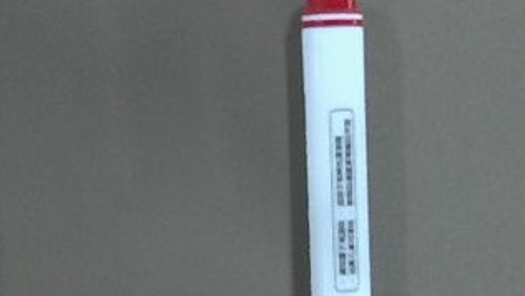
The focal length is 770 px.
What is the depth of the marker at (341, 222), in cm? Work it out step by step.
True span ≈ 1.5 cm
Endpoints: (309, 223), (367, 222)
Span in pixels = √((367 − 309)² + (223 − 222)²) = 58 px
Depth = focal length × true span ÷ span in pixels = 770 × 1.5 ÷ 58 = 19.9 cm
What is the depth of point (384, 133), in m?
0.207
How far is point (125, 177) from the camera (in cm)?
20.1
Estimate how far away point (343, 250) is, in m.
0.193
